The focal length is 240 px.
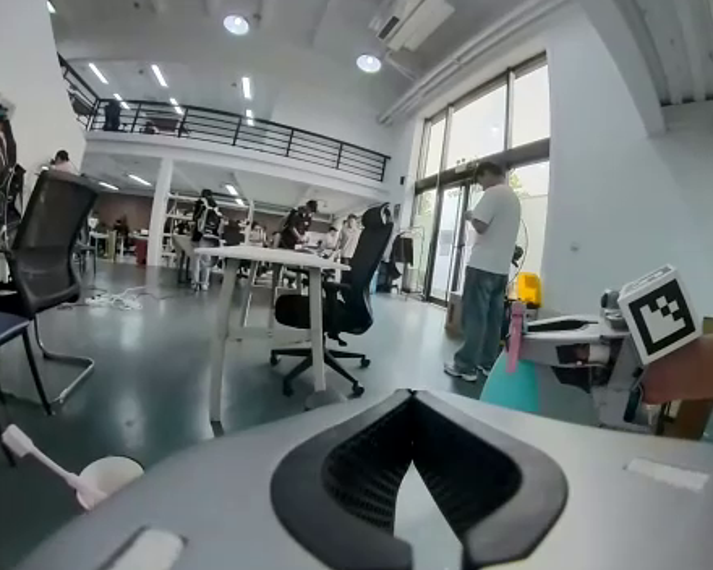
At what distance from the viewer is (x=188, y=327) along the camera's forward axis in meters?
1.997

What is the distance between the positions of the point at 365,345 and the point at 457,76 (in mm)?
5109

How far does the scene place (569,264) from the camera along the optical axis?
79.73 inches

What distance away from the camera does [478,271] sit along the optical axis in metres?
1.584

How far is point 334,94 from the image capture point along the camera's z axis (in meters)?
5.277

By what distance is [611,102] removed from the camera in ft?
4.477

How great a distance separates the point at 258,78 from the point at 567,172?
6646mm

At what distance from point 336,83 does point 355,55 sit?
88.8cm

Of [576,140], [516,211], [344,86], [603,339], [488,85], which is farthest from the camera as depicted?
[344,86]

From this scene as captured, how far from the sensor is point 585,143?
175.5 centimetres

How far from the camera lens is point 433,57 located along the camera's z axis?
3.834 meters

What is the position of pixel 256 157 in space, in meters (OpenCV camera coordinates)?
(-2.242, -2.708, 4.948)

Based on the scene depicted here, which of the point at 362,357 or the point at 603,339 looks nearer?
the point at 603,339

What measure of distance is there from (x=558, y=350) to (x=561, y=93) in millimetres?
3840

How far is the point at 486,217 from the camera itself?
4.904 feet

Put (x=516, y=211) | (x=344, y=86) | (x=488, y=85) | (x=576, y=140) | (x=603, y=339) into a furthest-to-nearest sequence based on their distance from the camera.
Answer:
(x=344, y=86)
(x=488, y=85)
(x=576, y=140)
(x=516, y=211)
(x=603, y=339)

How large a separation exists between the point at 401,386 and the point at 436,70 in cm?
533.3

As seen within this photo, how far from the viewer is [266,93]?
4.948m

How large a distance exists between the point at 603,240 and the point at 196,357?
366.2 centimetres

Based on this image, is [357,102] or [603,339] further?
[357,102]

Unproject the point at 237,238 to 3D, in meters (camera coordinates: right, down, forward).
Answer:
(-2.163, -0.811, 4.326)

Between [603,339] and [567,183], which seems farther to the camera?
[567,183]

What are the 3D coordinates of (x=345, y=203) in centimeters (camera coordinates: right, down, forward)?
(-33.6, -228.1, 671.4)
